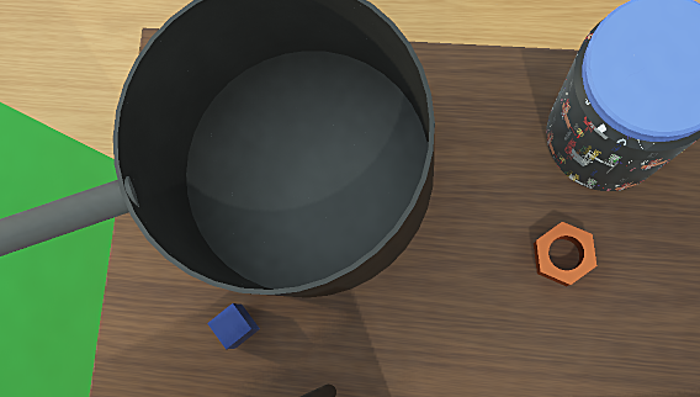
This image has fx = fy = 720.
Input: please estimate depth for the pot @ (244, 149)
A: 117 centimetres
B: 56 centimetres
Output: B: 56 centimetres
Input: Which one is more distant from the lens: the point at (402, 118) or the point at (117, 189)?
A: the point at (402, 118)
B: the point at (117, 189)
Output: A: the point at (402, 118)
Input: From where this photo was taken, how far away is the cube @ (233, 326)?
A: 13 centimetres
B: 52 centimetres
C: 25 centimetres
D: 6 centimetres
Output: B: 52 centimetres
